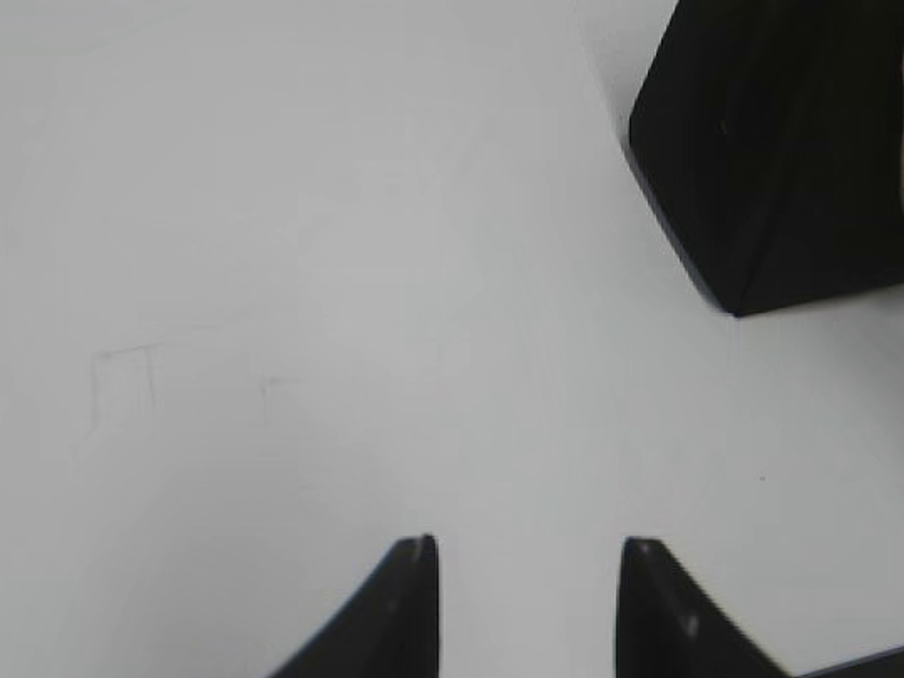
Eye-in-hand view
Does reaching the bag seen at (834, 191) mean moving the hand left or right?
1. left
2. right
2
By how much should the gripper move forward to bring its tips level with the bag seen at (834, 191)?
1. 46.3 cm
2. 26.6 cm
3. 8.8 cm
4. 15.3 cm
2
